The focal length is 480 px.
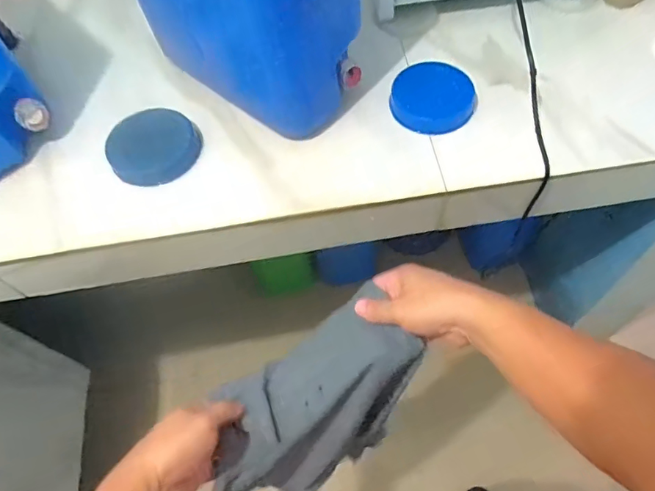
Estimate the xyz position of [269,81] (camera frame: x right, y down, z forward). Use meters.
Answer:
(-0.070, -0.202, 0.617)

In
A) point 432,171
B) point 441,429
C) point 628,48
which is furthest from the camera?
point 441,429

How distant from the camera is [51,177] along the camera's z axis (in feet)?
2.34

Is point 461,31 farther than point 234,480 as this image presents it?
Yes

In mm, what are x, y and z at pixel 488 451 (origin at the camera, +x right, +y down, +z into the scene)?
(470, 599, 1350)

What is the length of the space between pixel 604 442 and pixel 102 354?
1.07 meters

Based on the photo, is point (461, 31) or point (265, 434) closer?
point (265, 434)

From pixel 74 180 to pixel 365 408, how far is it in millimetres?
499

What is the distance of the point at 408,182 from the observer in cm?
65.1

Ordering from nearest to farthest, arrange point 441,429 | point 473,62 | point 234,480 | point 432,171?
point 234,480 → point 432,171 → point 473,62 → point 441,429

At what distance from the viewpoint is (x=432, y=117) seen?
683 millimetres

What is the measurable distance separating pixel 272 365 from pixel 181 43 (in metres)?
0.46

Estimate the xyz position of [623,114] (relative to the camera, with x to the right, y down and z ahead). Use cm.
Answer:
(62.6, -27.8, 98.4)

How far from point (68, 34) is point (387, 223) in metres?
0.65

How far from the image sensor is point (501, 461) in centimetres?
133.0

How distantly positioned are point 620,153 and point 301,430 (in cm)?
55.1

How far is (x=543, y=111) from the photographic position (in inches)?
27.38

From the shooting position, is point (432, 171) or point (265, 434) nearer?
point (265, 434)

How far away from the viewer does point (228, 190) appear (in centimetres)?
66.7

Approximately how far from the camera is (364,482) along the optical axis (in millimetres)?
1456

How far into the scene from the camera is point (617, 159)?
2.047 ft

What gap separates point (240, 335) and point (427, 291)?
111.3cm

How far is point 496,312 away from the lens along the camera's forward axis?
399mm
